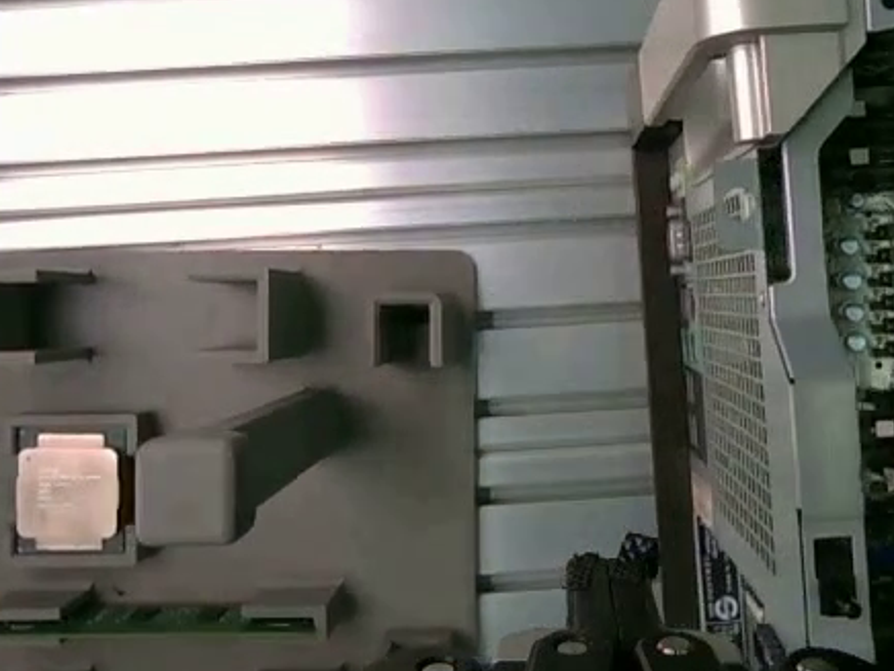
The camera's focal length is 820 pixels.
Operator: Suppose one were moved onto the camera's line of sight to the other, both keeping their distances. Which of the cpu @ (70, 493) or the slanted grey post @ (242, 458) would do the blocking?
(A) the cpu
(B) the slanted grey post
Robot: B
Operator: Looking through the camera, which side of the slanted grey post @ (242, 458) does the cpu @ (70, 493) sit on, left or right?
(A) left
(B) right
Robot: A
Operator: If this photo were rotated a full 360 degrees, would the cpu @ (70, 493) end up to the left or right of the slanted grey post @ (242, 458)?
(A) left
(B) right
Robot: A
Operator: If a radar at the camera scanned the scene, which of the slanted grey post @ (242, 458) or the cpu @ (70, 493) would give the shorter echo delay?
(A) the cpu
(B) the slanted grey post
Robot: B
